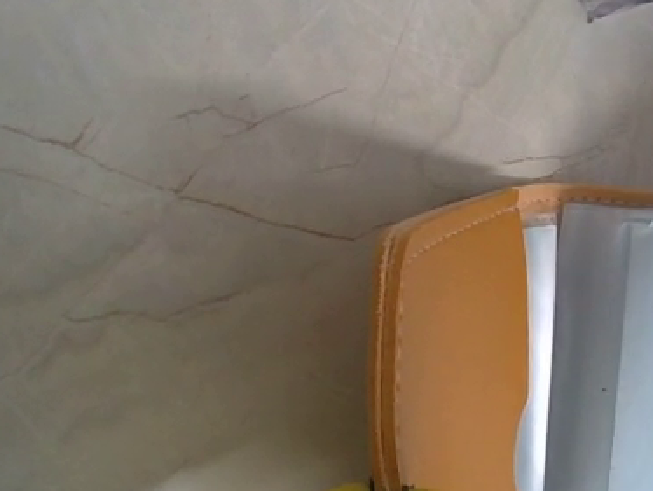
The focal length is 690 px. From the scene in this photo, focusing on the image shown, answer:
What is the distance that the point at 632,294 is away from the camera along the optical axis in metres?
0.127

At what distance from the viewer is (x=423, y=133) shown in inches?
4.61

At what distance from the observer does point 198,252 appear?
0.099 meters

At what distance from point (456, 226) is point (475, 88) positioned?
2.8 centimetres

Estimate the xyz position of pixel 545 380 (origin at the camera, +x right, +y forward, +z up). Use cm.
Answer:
(4.6, 14.1, -2.8)

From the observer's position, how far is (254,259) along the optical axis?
0.341 ft

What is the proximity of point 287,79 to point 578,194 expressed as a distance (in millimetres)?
67

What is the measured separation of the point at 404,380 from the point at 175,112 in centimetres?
5.0

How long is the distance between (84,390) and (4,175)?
30 mm

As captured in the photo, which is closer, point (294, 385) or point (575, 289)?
point (294, 385)

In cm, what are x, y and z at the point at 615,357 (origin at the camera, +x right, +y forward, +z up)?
(5.7, 13.0, -2.2)

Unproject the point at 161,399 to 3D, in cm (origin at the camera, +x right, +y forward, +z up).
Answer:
(-2.3, 10.0, -2.2)

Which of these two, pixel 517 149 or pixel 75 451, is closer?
pixel 75 451

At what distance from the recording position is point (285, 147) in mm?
104

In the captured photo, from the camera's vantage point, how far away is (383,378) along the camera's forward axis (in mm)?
96

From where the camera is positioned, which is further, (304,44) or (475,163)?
(475,163)

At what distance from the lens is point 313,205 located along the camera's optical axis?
0.108 metres

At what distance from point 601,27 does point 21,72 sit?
10.9 centimetres

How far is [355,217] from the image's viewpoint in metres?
0.113

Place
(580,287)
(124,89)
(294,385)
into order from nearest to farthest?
(124,89) → (294,385) → (580,287)

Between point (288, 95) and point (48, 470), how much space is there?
0.201ft

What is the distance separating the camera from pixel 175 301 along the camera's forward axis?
0.098 meters

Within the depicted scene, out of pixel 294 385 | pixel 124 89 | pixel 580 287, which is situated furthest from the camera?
pixel 580 287
